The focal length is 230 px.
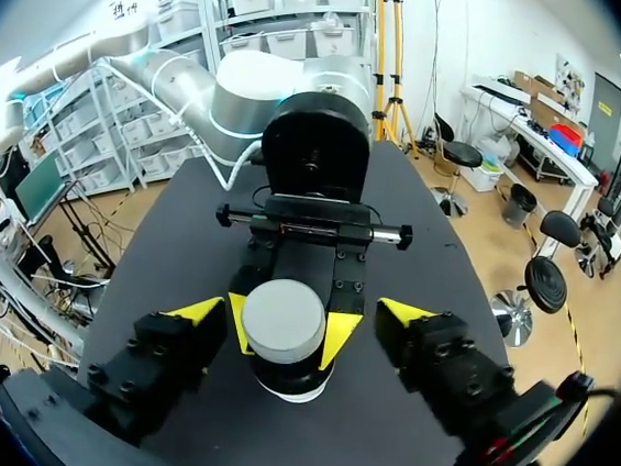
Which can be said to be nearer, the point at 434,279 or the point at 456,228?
the point at 434,279

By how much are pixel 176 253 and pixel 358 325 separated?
346 mm

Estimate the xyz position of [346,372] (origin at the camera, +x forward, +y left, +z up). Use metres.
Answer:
(0.242, -0.045, -0.169)

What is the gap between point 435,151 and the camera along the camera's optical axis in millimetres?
2070

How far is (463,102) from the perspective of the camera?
1.737m

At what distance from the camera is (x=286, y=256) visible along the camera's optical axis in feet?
1.232

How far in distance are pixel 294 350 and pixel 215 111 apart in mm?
295

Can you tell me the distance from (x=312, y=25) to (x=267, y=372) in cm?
174.5

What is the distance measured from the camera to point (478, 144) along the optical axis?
1.921 metres

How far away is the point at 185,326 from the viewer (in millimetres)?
71

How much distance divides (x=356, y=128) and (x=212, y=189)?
493 millimetres

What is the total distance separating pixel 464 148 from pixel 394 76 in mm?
799

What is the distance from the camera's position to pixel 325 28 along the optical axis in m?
1.072

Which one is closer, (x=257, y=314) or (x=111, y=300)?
(x=257, y=314)

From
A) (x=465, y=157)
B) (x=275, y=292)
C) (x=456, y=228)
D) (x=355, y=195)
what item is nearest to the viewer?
(x=275, y=292)

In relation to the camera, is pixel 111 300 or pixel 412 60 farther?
pixel 412 60

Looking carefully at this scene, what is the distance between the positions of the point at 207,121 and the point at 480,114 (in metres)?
2.543

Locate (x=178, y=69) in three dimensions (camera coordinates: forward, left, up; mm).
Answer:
(274, 225, 277)

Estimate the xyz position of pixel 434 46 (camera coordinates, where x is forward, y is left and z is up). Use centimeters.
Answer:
(142.6, -122.0, 175.4)

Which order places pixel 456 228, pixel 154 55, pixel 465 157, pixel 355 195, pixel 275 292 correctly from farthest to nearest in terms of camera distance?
pixel 456 228, pixel 465 157, pixel 154 55, pixel 355 195, pixel 275 292

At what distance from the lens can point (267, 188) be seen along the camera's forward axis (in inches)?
20.13

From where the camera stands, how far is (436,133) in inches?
49.95

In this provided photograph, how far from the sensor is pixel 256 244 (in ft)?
0.513
